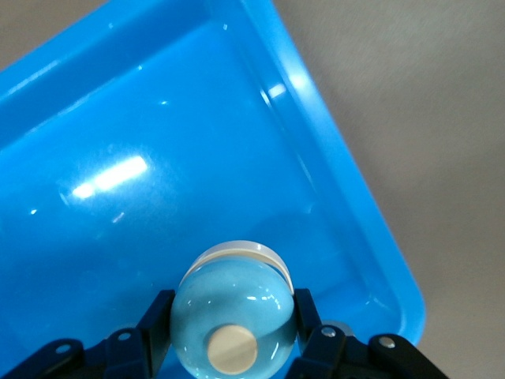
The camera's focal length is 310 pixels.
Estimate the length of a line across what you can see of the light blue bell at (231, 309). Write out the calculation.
True size ≈ 5.3 cm
Endpoints: (171, 309), (294, 309)
Apparent size = 294 − 171 = 123 px
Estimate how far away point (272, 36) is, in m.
0.162
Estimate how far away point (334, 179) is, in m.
0.171
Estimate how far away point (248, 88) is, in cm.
19.3
